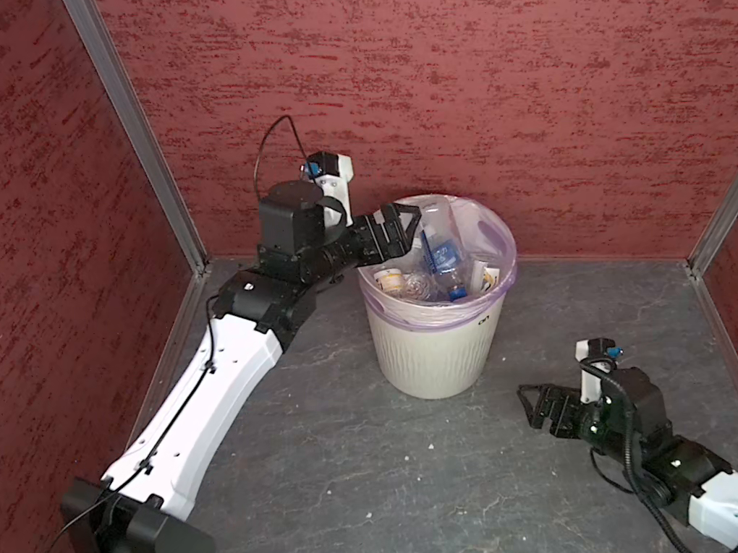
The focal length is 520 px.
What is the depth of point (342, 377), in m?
1.04
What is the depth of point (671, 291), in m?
1.19
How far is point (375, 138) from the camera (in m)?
1.02
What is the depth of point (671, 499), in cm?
58.0
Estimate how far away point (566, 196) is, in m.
1.12
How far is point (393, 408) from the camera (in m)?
1.00
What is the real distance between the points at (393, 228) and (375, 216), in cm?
2.6
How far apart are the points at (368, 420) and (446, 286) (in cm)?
29.8
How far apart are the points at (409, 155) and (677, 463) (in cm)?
73.3
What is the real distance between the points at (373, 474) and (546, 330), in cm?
47.8
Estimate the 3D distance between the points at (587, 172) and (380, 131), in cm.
42.8
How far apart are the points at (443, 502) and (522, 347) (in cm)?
36.6
